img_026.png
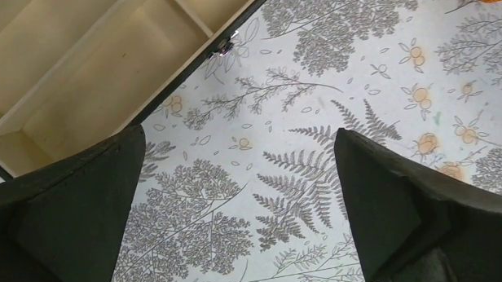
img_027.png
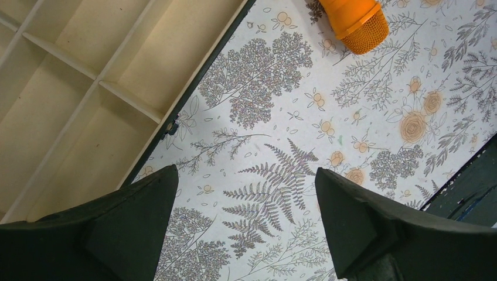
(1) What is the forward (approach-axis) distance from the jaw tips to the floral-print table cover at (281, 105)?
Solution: About 13.4 cm.
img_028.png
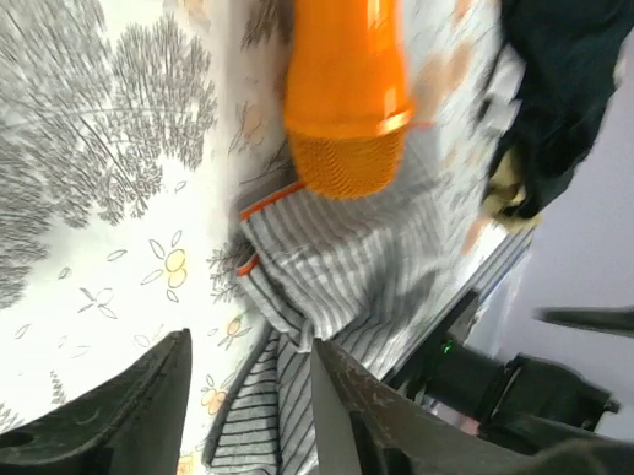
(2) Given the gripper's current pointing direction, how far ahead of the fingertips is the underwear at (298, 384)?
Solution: About 4.7 cm.
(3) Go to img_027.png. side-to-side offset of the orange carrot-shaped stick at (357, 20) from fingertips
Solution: Right: 10.6 cm.
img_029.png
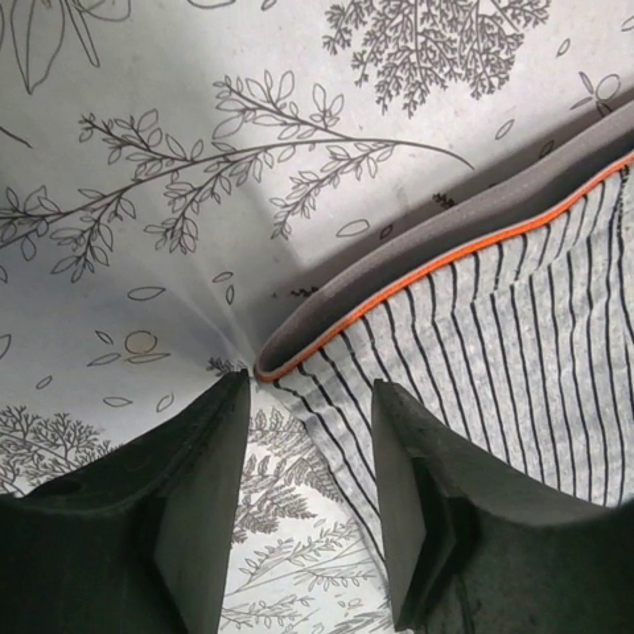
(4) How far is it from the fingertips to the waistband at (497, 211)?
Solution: About 6.7 cm.
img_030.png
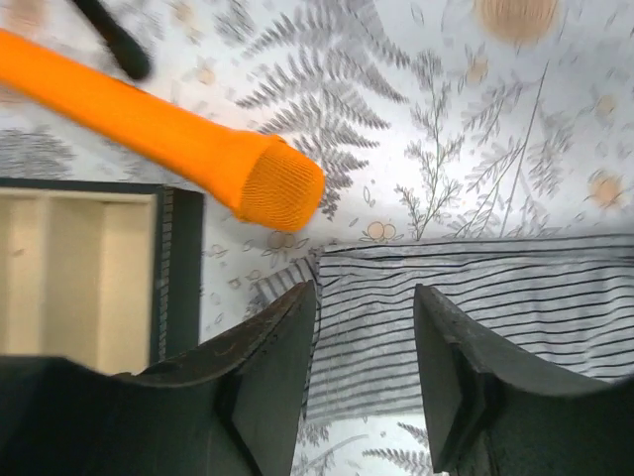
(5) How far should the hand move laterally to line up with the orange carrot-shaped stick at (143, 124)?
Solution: Left: 11.6 cm.
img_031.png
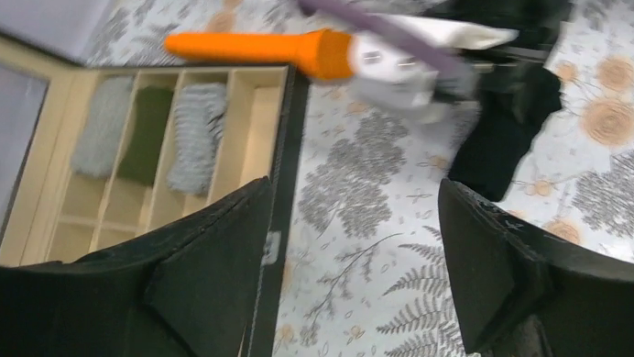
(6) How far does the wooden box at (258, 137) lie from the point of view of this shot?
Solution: About 40.9 cm.
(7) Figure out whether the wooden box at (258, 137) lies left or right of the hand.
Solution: Left.
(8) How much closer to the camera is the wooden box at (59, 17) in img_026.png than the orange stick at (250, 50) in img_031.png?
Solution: 13.7 cm.
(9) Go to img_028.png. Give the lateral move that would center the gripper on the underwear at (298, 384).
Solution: Right: 2.0 cm.
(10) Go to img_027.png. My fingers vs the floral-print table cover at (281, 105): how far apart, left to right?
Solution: Right: 3.8 cm.
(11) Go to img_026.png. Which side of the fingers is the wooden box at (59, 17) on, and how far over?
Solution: Left: 13.7 cm.
